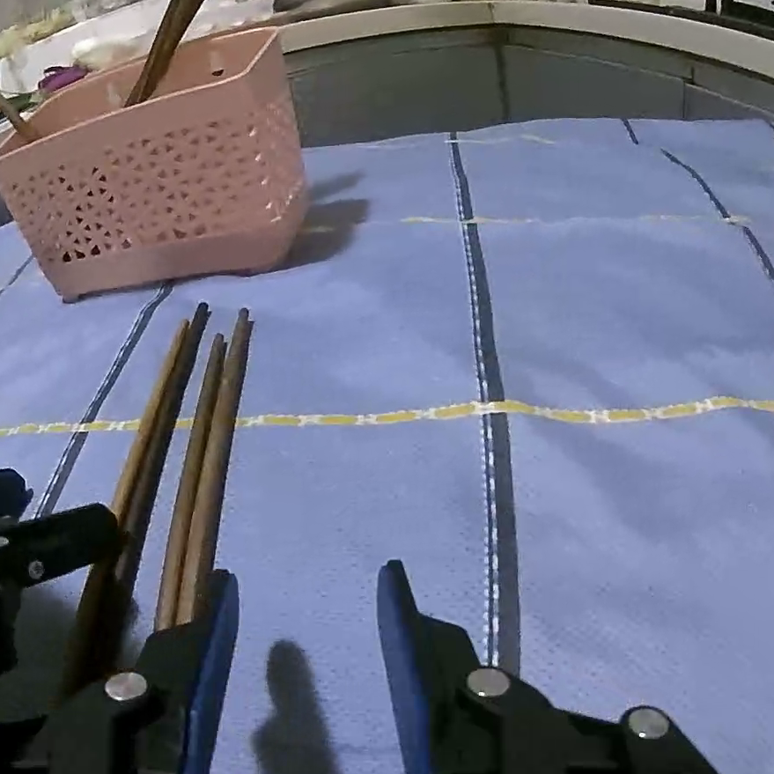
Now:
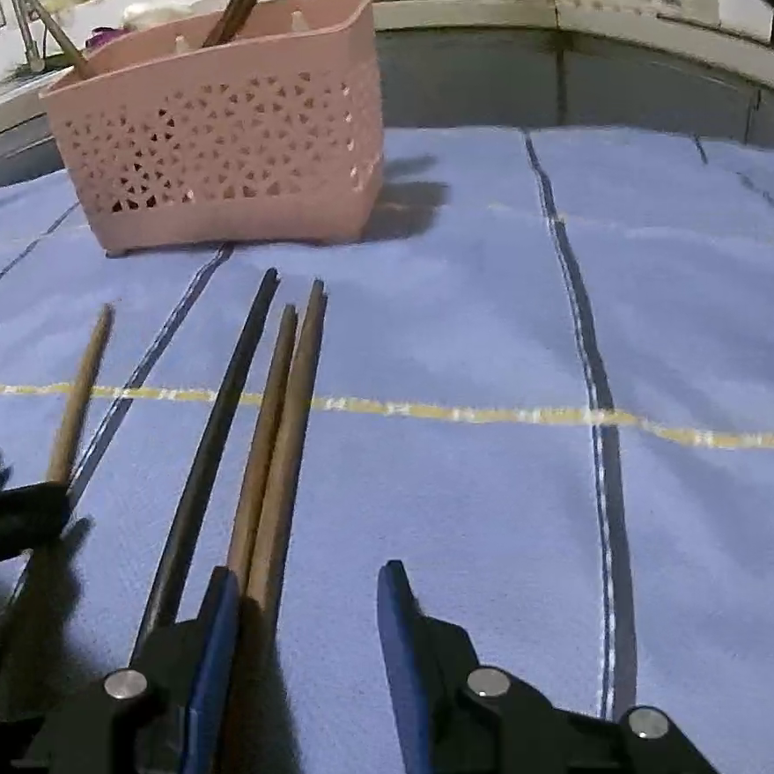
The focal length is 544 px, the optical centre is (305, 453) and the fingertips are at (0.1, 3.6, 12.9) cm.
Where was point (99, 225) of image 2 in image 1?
[53, 274]
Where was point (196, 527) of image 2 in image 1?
[140, 541]
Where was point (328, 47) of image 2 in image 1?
[233, 94]
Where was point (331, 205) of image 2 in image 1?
[254, 238]
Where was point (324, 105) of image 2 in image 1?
[234, 148]
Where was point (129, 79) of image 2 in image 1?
[63, 142]
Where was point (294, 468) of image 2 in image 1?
[220, 482]
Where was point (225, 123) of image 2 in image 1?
[151, 174]
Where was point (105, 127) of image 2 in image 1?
[46, 186]
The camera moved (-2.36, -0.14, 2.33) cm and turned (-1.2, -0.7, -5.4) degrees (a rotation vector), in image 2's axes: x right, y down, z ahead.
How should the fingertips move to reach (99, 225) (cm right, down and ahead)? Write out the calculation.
In image 1: (53, 274)
Lens distortion: too large to triangulate
Depth ≈ 26.5 cm
Right of the camera ≈ -11.3 cm
Down from the camera ≈ -12.6 cm
From the fingertips = (right, down, depth) − fingertips = (-11.3, -12.6, 26.5) − (0.1, 3.6, 12.9) = (-11.4, -16.2, 13.6) cm
Would closing now pinch that exact spot? no
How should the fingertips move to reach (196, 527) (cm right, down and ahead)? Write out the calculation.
In image 1: (140, 541)
Lens distortion: too large to triangulate
Depth ≈ 15.1 cm
Right of the camera = (x − centre x) × depth ÷ focal length = (196 − 305) × 15.1 ÷ 544 = -3.0 cm
Down from the camera = (y − centre y) × depth ÷ focal length = (527 − 453) × 15.1 ÷ 544 = 2.1 cm
From the fingertips = (right, down, depth) − fingertips = (-3.0, 2.1, 15.1) − (0.1, 3.6, 12.9) = (-3.1, -1.5, 2.2) cm
Would closing now pinch that exact spot? no
